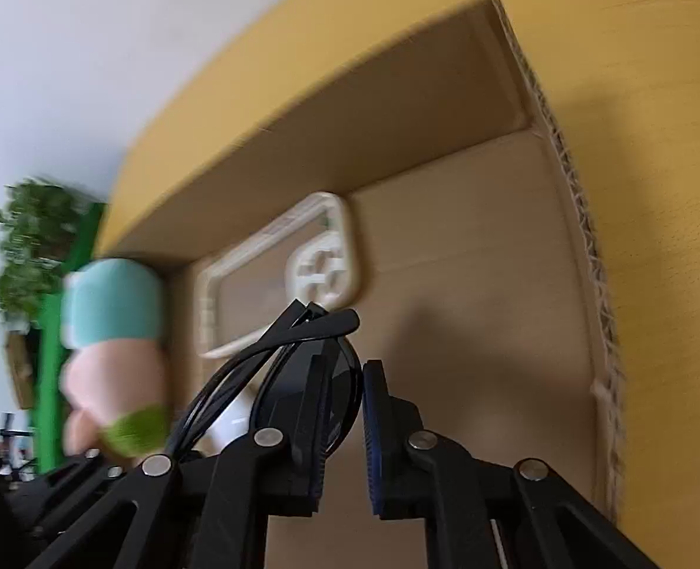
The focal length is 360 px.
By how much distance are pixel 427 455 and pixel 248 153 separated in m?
0.169

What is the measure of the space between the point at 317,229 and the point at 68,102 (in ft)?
2.755

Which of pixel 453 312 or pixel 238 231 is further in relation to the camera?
pixel 238 231

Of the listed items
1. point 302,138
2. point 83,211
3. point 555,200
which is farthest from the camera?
point 83,211

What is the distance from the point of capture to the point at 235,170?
7.62 inches

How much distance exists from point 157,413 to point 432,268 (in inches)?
9.75

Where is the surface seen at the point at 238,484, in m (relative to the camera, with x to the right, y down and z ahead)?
(-0.022, 0.040, 0.062)

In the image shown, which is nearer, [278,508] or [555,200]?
[278,508]

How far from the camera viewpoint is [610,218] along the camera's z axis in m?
0.131

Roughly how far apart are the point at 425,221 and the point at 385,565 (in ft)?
0.588

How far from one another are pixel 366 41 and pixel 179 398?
1.179ft

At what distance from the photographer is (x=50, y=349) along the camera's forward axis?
90.7 cm

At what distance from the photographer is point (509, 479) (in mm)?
68

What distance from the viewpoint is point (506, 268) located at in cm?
15.1

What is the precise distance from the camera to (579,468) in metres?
0.109

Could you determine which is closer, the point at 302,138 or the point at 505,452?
the point at 505,452

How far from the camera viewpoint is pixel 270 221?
25.1 centimetres

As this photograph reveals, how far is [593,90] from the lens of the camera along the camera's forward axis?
0.475ft

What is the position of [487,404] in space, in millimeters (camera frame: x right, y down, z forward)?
(58, 51, 141)

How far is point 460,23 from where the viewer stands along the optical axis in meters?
0.106

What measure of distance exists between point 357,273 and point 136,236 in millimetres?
195

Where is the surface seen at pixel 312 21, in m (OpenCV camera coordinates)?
(-0.045, -0.323, 0.360)

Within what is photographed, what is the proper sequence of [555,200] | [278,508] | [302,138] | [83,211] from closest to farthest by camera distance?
[278,508], [555,200], [302,138], [83,211]
